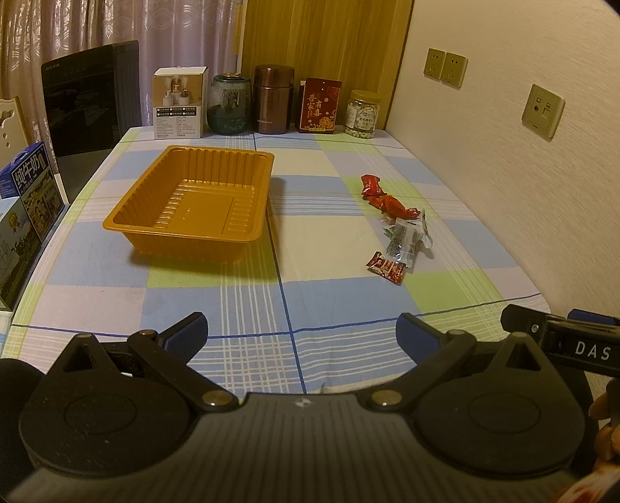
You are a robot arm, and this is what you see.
Operator: Which one is deeper in the image, the spot at pixel 135,84 or the spot at pixel 286,143?
Robot: the spot at pixel 135,84
Operator: From where this photo was taken, how far away is the spot at pixel 336,62? Use inches.
Robot: 29.6 in
Operator: How far are the spot at pixel 336,62 and the spot at pixel 206,370 from each other? Use inches.
Robot: 34.0 in
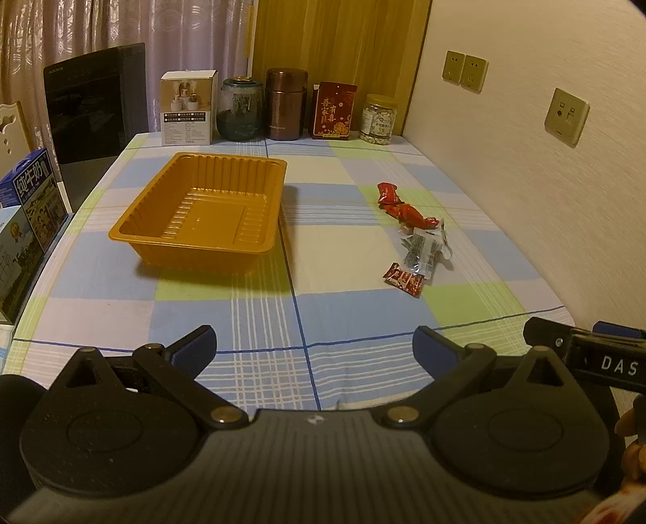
Operator: Which one is deeper in the image, the spot at pixel 473,413 or the spot at pixel 404,215?
Robot: the spot at pixel 404,215
Operator: From where this photo was taken, how far away is the spot at pixel 127,249? Use inches.
Robot: 15.2 in
Operator: How far are the spot at pixel 473,413 and the spot at pixel 311,87 from each other? Use inches.
Robot: 34.9 in
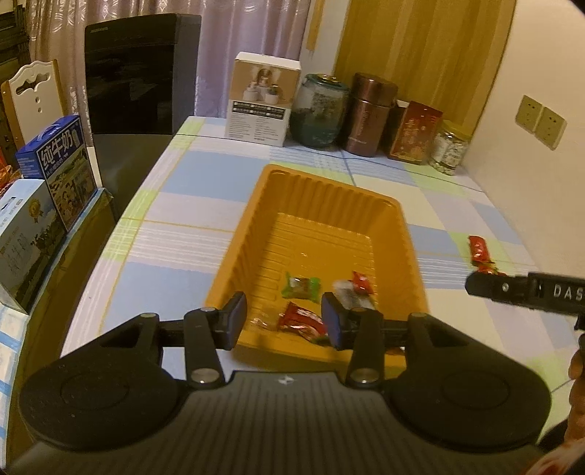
Operator: Which one is deeper in the image, the spot at pixel 324,134 or the spot at pixel 208,71?
Robot: the spot at pixel 208,71
Operator: From where this photo was taken, how far away is the spot at pixel 494,192? Use inches.
Robot: 24.1 in
Operator: How far are the spot at pixel 158,24 and the spot at pixel 403,313 from each other? Use inches.
Robot: 32.2 in
